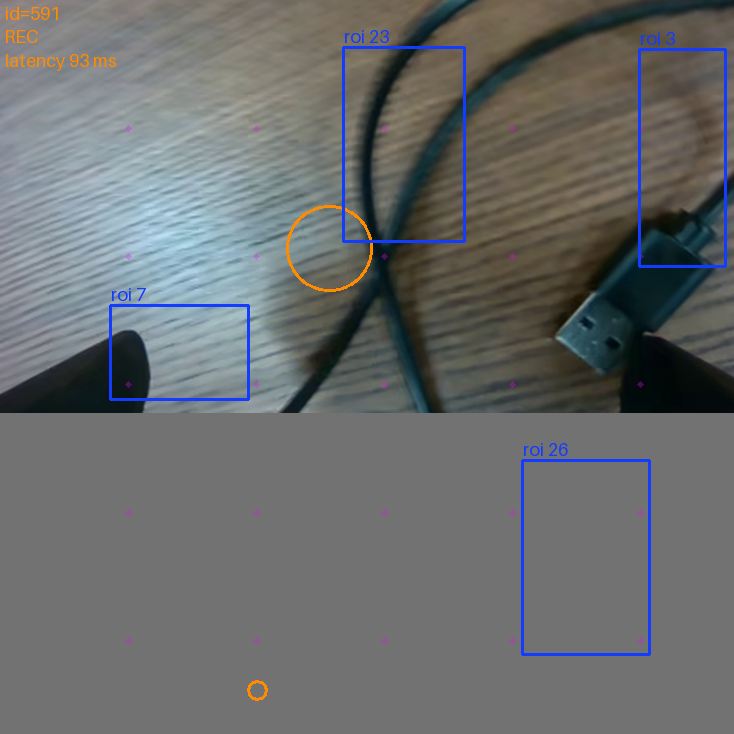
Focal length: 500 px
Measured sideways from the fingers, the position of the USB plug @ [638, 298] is 5 centimeters right.
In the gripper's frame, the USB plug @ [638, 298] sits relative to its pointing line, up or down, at 1 centimeter up.
